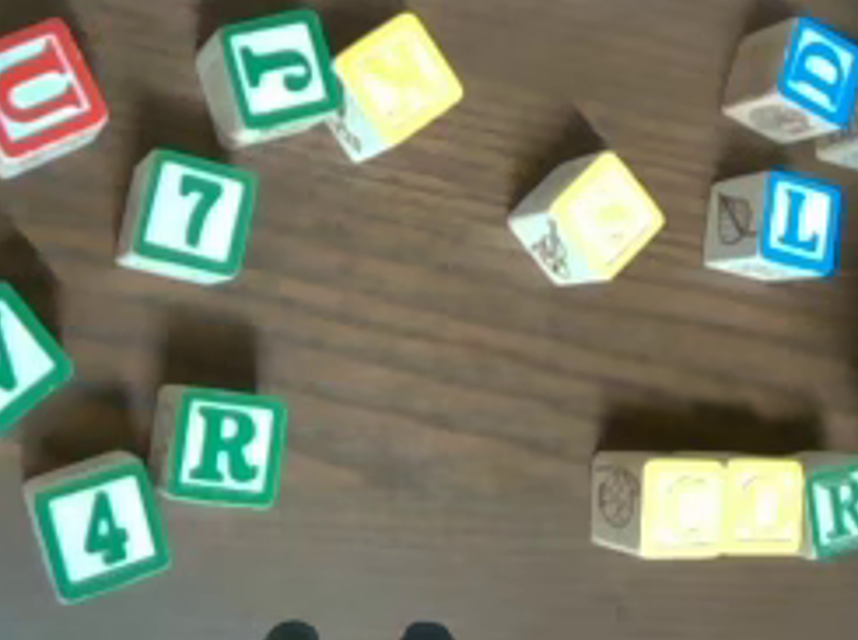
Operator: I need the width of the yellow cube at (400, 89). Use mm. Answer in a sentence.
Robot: The estimated width of the yellow cube at (400, 89) is 38 millimetres.
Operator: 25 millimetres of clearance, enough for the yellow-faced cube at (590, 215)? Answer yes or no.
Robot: no
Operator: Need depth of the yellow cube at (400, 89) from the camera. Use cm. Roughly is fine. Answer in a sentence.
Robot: The yellow cube at (400, 89) lies at roughly 33 centimetres from the camera.
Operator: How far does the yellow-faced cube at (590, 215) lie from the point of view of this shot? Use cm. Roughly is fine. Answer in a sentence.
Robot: Looking through the camera, the yellow-faced cube at (590, 215) is about 35 centimetres away.
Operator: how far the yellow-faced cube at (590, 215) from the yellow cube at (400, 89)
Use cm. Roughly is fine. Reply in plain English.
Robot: Straight-line distance, the yellow-faced cube at (590, 215) to the yellow cube at (400, 89): 7 centimetres.
